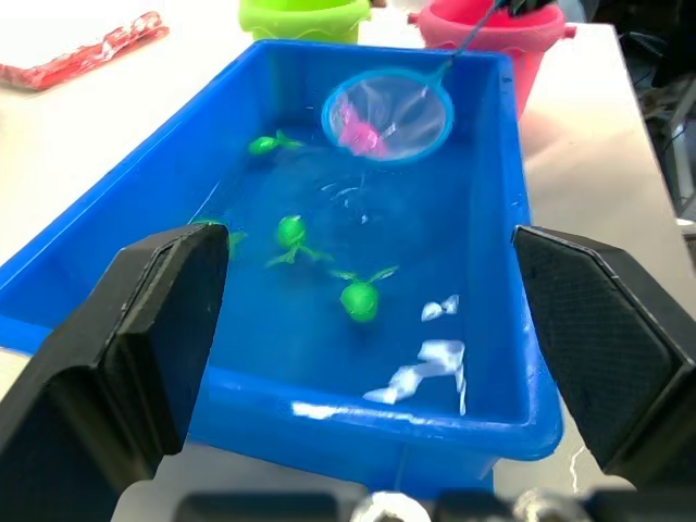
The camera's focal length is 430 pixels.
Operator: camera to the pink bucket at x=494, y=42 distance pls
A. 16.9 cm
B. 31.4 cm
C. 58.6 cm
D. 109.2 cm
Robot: B
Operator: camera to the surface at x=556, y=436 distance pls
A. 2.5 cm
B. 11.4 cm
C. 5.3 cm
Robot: B
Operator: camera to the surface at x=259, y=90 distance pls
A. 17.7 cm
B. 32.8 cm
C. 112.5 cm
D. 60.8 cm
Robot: B
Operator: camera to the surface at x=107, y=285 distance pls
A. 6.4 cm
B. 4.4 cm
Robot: A
